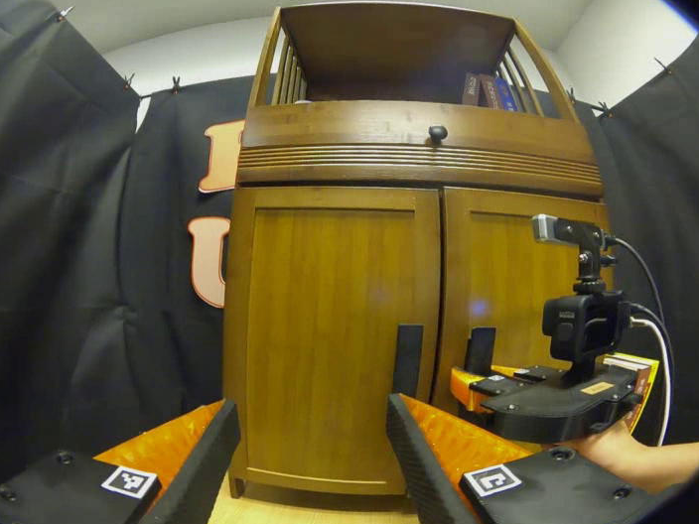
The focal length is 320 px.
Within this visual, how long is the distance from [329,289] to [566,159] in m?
0.435

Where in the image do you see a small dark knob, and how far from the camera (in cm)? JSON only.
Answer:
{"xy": [438, 134], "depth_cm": 39.1}

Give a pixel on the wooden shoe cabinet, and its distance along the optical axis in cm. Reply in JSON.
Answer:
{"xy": [413, 164], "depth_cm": 40.8}

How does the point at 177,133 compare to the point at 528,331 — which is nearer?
the point at 528,331

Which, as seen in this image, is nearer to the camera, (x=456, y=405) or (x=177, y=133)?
(x=456, y=405)

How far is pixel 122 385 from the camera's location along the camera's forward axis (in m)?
0.800

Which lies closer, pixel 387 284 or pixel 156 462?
pixel 156 462

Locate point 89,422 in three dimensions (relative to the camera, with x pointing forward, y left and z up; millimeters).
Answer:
(637, 812, -605)

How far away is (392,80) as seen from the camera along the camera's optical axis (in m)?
0.805

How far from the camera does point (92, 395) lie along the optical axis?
27.00 inches

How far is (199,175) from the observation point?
950 millimetres

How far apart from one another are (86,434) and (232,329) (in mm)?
883

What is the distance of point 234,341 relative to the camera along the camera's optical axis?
0.397 metres

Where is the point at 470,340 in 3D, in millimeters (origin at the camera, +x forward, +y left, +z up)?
(372, -155, -112)

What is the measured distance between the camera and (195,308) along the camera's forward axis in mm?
971

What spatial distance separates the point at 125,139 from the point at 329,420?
1281mm

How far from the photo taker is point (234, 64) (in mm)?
1029

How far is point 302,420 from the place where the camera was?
391 millimetres

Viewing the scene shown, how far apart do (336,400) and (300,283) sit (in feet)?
0.614
